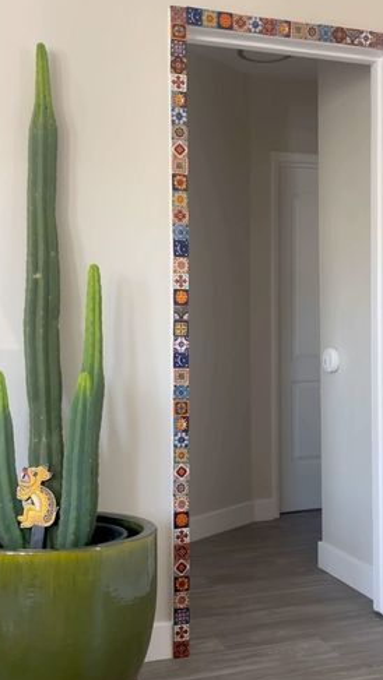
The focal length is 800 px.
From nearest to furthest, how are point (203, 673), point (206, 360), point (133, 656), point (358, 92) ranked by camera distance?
1. point (133, 656)
2. point (203, 673)
3. point (358, 92)
4. point (206, 360)

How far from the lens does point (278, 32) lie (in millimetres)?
2714

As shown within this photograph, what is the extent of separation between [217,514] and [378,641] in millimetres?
1592

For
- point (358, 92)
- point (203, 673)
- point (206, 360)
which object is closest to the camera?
point (203, 673)

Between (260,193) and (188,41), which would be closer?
(188,41)

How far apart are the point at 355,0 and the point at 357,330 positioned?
124cm

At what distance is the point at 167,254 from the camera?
2.61m

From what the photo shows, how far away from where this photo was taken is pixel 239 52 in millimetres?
4066

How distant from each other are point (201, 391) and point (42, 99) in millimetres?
2134

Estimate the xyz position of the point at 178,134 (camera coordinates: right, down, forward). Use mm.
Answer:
(-43, -670, 2599)

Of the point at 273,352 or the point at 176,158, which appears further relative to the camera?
the point at 273,352

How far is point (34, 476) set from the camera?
2135 mm

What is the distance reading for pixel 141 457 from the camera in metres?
2.60

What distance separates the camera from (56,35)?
2480mm

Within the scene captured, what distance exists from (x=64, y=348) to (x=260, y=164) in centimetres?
242

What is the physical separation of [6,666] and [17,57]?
1.74m

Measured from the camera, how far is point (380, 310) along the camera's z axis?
292 cm

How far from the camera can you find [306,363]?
15.6ft

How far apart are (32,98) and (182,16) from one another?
56 cm

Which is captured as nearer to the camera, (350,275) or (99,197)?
(99,197)

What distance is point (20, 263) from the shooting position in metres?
2.45

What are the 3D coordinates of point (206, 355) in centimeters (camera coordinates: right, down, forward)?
(8, 8, 421)

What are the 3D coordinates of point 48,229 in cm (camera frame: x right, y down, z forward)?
(-42, -32, 234)
